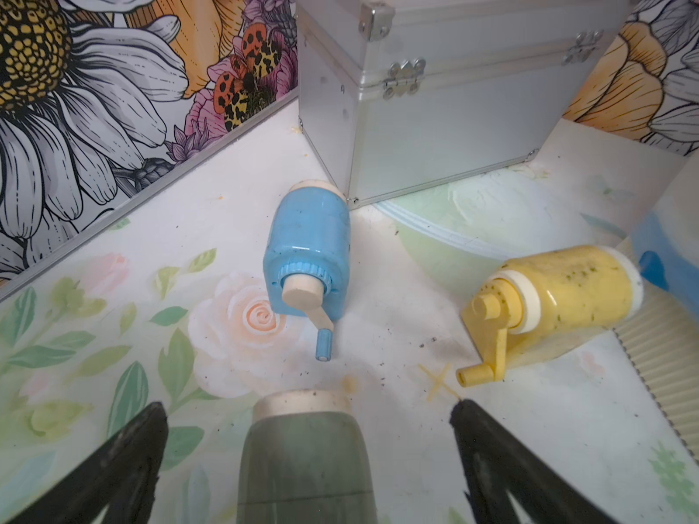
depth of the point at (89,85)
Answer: Depth: 26.2 centimetres.
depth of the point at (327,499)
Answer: Depth: 11.0 centimetres.
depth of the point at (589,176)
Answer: Depth: 38.5 centimetres.
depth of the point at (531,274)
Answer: Depth: 18.3 centimetres.
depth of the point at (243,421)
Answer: Depth: 19.5 centimetres.
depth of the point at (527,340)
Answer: Depth: 19.1 centimetres.
